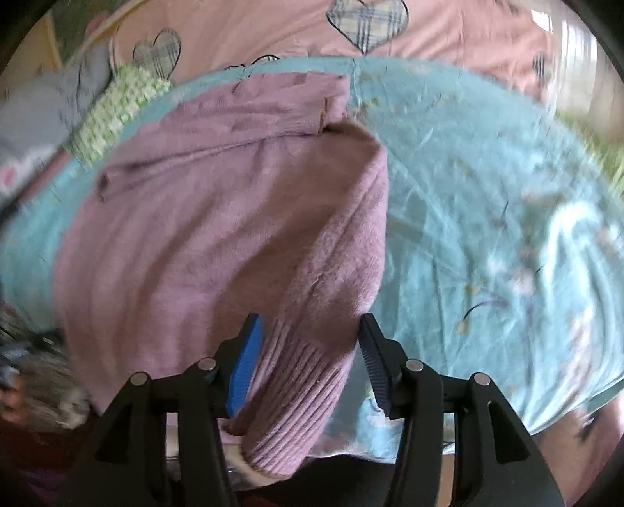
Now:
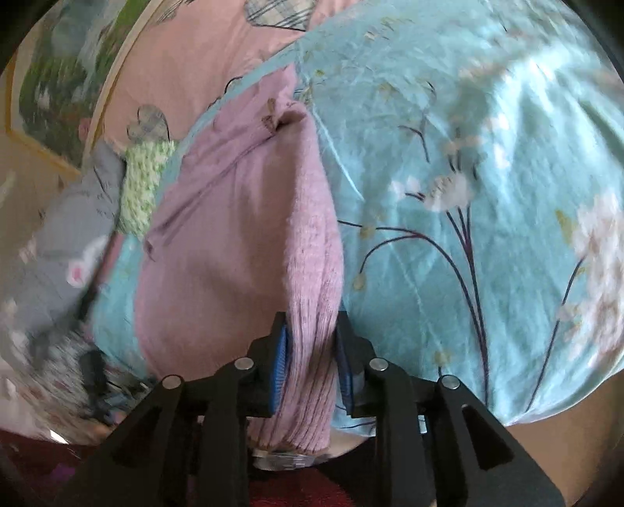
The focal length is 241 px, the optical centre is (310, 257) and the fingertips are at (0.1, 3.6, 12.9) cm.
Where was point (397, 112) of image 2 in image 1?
[481, 196]
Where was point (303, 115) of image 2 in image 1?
[372, 137]
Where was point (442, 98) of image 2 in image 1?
[513, 206]
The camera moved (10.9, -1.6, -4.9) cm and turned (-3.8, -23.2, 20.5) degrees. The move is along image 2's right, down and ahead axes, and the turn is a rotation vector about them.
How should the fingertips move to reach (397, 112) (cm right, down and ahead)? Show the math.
Same point in image 1: (481, 196)
Lens distortion: too large to triangulate
Depth by eye ≈ 14.5 cm
Right of the camera ≈ 6.3 cm
Down from the camera ≈ -10.6 cm
From the fingertips = (right, down, depth) - fingertips = (6.3, -10.6, 14.5) - (0.1, 3.6, 12.9) = (6.2, -14.2, 1.6) cm
Between the fingers? no
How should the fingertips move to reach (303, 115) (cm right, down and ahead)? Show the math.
Same point in image 1: (372, 137)
Lens distortion: significant, but it mostly cancels in the depth
With the camera's turn undone = (372, 137) rotated by (3.8, 23.2, -20.5) degrees = (433, 56)
Parallax in x = 433 - 303 = 130 px
Pixels from centre = 433 - 310 = 123 px
Depth = (focal length * move right - pixels from centre * move ahead) / parallax = (241 * 10.9 - 123 * (-4.9)) / 130 = (2626.9 - (-602.7)) / 130 = 3229.6 / 130 = 24.8 cm
Right of the camera ≈ -0.9 cm
Down from the camera ≈ -16.7 cm
From the fingertips = (right, down, depth) - fingertips = (-0.9, -16.7, 24.8) - (0.1, 3.6, 12.9) = (-1.0, -20.3, 11.9) cm
Between the fingers? no
